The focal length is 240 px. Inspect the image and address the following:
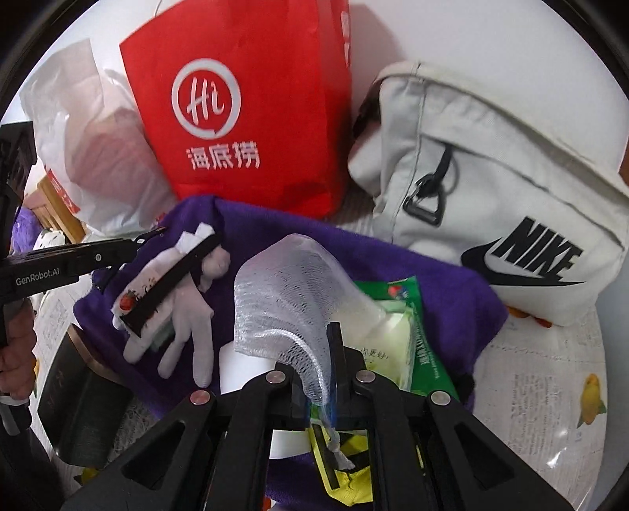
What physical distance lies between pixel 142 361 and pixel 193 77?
25.7 cm

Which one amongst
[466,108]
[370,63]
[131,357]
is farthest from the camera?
[370,63]

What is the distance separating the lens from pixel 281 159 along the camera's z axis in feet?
0.67

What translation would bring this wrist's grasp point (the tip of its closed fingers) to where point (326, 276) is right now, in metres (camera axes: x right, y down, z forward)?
(0.003, -0.031, 0.012)

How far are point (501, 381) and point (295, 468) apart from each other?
17.8cm

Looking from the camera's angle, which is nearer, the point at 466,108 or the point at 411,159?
the point at 466,108

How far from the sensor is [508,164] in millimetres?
122

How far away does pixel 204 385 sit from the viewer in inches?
6.17

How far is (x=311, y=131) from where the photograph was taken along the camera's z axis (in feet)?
0.59

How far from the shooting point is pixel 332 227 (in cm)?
21.6

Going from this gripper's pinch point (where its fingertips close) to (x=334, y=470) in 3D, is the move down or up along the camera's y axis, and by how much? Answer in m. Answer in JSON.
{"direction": "down", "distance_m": 0.077}

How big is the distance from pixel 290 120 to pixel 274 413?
0.20 metres

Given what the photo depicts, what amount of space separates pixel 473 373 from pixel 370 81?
12.53 inches

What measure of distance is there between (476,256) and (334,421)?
0.548ft

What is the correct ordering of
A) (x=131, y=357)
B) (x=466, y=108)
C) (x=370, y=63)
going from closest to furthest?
(x=466, y=108), (x=131, y=357), (x=370, y=63)

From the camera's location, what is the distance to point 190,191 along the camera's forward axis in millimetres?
270

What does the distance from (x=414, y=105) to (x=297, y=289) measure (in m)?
0.16

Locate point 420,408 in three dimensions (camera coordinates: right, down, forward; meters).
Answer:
(0.034, 0.047, 0.066)

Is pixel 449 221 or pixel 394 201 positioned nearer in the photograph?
pixel 449 221

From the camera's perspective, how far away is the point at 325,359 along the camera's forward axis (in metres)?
0.10

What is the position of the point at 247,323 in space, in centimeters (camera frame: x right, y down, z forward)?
(-3.4, 2.6, 10.7)

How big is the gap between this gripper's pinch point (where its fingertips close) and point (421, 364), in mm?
67

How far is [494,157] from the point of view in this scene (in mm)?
125

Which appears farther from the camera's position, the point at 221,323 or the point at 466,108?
the point at 221,323

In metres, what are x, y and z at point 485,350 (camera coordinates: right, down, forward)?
(0.146, 0.073, 0.168)

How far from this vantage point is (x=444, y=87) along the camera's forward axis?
118mm

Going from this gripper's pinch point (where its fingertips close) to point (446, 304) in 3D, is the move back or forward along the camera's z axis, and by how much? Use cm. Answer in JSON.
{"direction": "forward", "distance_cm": 4.6}
